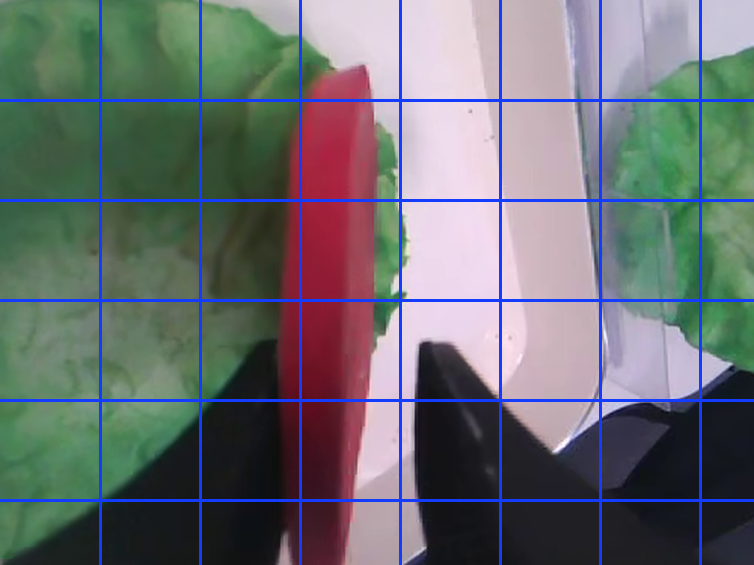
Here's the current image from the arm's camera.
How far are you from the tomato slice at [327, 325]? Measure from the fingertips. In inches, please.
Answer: 1.4
